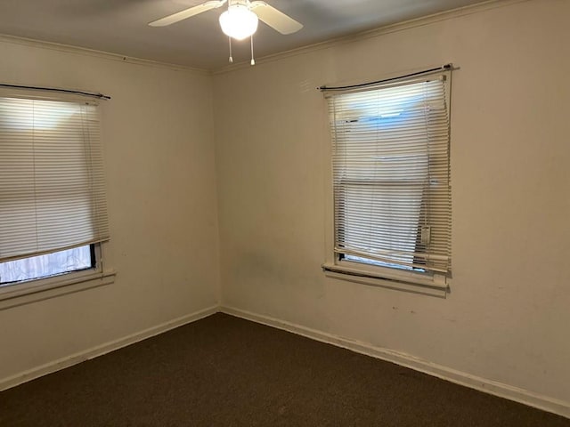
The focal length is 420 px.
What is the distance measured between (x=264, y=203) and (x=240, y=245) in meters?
0.53

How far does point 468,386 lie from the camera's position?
9.09 feet

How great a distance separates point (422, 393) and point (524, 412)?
57 centimetres

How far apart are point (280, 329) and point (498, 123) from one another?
2.40 meters

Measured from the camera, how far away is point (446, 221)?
276 cm

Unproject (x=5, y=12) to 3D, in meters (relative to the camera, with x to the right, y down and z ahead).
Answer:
(-1.58, -1.13, 2.39)

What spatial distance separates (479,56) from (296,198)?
1689 millimetres

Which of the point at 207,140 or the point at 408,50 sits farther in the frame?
the point at 207,140

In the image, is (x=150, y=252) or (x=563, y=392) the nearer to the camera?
(x=563, y=392)

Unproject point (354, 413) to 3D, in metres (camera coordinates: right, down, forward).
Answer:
(0.41, 1.20, 2.54)

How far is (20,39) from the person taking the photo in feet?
9.34

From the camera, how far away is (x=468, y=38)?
258 cm

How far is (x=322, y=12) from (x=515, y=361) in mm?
2429

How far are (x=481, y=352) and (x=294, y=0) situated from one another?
2.43m

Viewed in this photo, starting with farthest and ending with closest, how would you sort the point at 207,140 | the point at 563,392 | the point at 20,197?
the point at 207,140
the point at 20,197
the point at 563,392

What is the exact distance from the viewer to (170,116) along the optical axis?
3764 millimetres

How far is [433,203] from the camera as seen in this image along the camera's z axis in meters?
2.80

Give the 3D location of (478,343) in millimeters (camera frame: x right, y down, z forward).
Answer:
(1250, 842, 2730)

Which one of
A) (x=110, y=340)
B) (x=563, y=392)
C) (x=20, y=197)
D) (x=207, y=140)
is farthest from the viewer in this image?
(x=207, y=140)

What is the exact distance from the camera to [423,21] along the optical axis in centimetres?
272

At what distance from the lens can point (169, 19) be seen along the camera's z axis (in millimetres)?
1996

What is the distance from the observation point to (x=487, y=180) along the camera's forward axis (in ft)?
8.49
